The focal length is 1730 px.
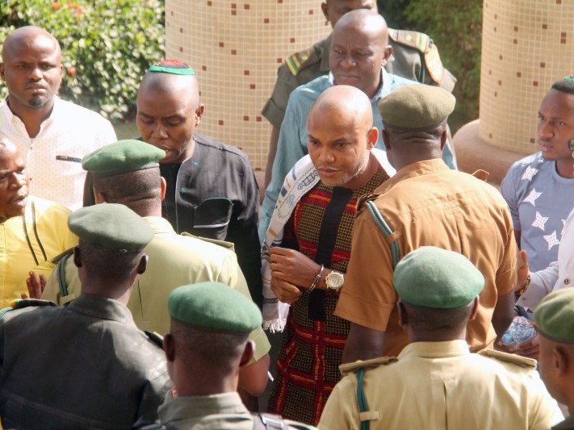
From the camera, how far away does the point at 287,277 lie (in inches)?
291

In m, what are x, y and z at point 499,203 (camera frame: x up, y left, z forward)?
(0.04, -0.83, 6.75)

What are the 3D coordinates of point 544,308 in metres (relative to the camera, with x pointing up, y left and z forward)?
(-0.27, -0.75, 5.05)

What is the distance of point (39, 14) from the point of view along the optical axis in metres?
18.1

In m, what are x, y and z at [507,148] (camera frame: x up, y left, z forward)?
(0.53, -1.75, 13.74)

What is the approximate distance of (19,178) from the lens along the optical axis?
7312mm

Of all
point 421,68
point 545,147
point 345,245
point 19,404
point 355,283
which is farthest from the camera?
point 421,68

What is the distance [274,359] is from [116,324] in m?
5.74

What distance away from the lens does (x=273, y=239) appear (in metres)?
8.03

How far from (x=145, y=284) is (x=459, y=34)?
1423cm

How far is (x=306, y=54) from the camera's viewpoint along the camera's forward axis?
1156 cm

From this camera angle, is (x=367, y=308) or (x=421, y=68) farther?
(x=421, y=68)

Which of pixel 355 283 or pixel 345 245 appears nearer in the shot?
pixel 355 283

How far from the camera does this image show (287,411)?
785 cm

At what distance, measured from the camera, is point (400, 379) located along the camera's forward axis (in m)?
5.34

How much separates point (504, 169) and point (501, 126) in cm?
60

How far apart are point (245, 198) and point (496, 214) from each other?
90.6 inches

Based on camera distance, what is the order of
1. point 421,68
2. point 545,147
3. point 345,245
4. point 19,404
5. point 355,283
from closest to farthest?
point 19,404, point 355,283, point 345,245, point 545,147, point 421,68

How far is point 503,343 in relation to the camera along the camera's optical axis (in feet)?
25.7

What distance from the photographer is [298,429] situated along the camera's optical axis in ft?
16.0

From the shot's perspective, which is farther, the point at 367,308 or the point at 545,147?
the point at 545,147

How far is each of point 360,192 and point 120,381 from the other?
8.66ft

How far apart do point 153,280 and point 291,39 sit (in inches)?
266
